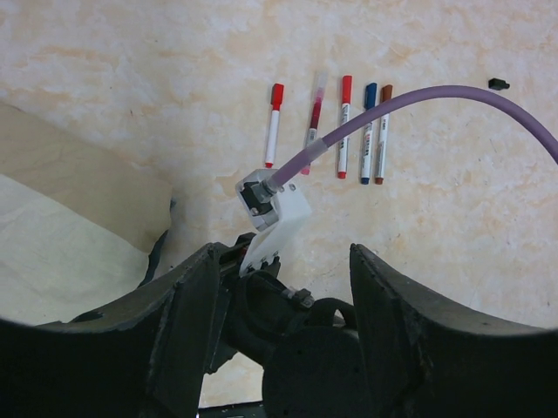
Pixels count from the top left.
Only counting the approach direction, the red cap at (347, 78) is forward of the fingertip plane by 34 cm.
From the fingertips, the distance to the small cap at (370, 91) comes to 38 cm.
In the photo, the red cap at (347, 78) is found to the right of the gripper.
